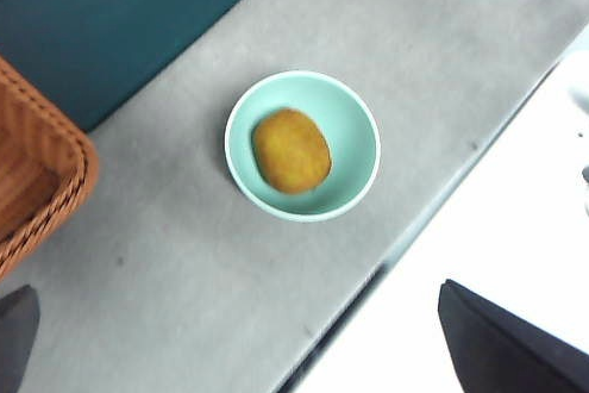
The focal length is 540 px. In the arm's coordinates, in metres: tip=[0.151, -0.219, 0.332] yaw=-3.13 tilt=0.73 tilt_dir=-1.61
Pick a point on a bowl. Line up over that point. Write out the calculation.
Bowl: at (357, 126)
Spot straight below the gripper: (229, 354)
Offset right in the picture ≈ 0.103 m
Offset up in the picture ≈ 0.170 m
Picture right, in the arm's axes = (cos(yaw), sin(yaw)) = (cos(-3.13), sin(-3.13)) = (-1.000, -0.012)
Picture up, in the arm's axes = (-sin(yaw), cos(yaw)) = (0.012, -1.000)
Move = offset right × picture right + offset up × picture up = 0.103 × (-1.000, -0.012) + 0.170 × (0.012, -1.000) = (-0.101, -0.171) m
New position = tip + move = (0.151, -0.219) + (-0.101, -0.171) = (0.050, -0.390) m
Length of the move = √((-0.101)² + (-0.171)²) = 0.199 m
Lined up to begin with (within 0.02 m)? 0.199 ≥ 0.02, so no
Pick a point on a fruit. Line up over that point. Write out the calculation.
Fruit: at (289, 150)
Spot straight below the gripper: (229, 354)
Offset right in the picture ≈ 0.047 m
Offset up in the picture ≈ 0.147 m
Picture right, in the arm's axes = (cos(yaw), sin(yaw)) = (cos(-3.13), sin(-3.13)) = (-1.000, -0.012)
Picture up, in the arm's axes = (-sin(yaw), cos(yaw)) = (0.012, -1.000)
Move = offset right × picture right + offset up × picture up = 0.047 × (-1.000, -0.012) + 0.147 × (0.012, -1.000) = (-0.045, -0.148) m
New position = tip + move = (0.151, -0.219) + (-0.045, -0.148) = (0.106, -0.367) m
Length of the move = √((-0.045)² + (-0.148)²) = 0.155 m
Lined up to begin with (within 0.02 m)? 0.155 ≥ 0.02, so no
